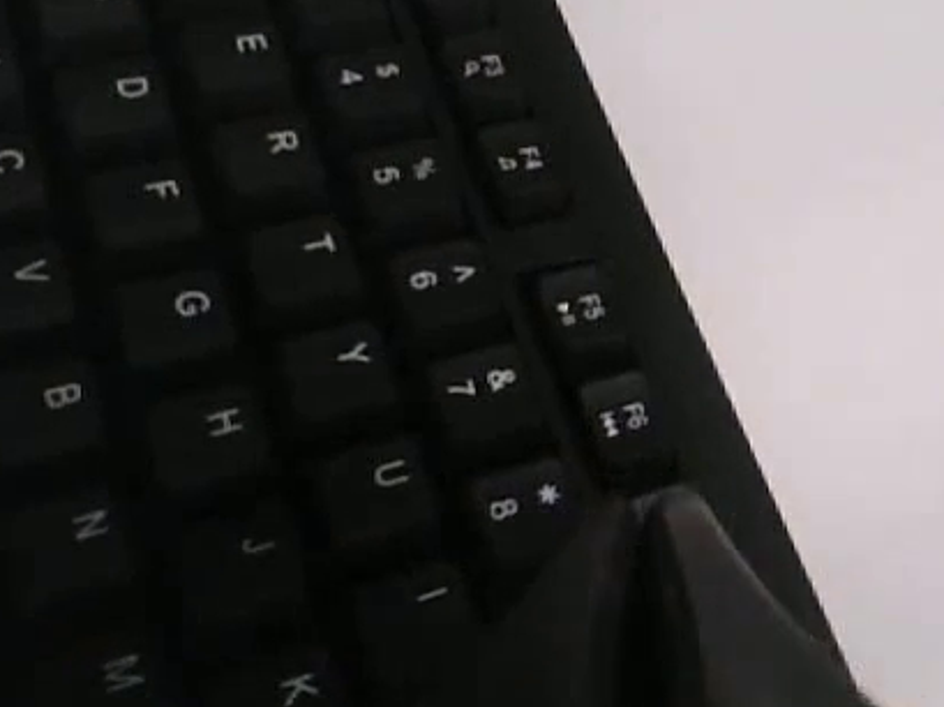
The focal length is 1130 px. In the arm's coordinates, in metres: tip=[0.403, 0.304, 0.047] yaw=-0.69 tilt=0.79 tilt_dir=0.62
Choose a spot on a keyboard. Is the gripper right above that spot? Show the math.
Keyboard: pixel (289, 317)
Going straight down, the gripper lands at: (555, 675)
Gap right in the image ≈ -0.041 m
Gap up in the image ≈ 0.049 m
Image right, in the arm's axes = (cos(yaw), sin(yaw)) = (cos(-0.69), sin(-0.69)) = (0.771, -0.637)
Image up, in the arm's axes = (-sin(yaw), cos(yaw)) = (0.637, 0.771)
Move = gap right * image right + gap up * image up = -0.041 * (0.771, -0.637) + 0.049 * (0.637, 0.771) = (0.000, 0.064) m
New position = tip + move = (0.403, 0.304) + (0.000, 0.064) = (0.403, 0.368) m
Distance to move = sqrt(0.000^2 + 0.064^2) = 0.064 m
Lined up (within 0.02 m)? 0.064 >= 0.02, so no
